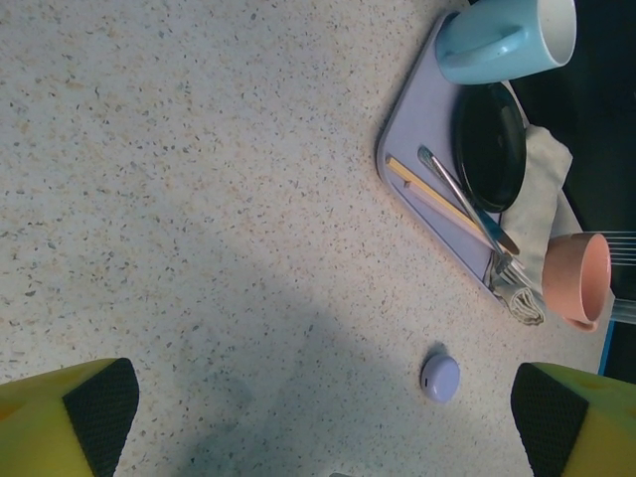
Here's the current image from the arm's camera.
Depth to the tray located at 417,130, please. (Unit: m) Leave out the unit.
0.377
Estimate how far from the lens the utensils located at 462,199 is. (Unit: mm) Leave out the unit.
408
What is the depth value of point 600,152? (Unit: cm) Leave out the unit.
53.8
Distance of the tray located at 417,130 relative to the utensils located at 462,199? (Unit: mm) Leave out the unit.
90
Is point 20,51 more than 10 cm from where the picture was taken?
yes
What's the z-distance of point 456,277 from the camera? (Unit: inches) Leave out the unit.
17.2
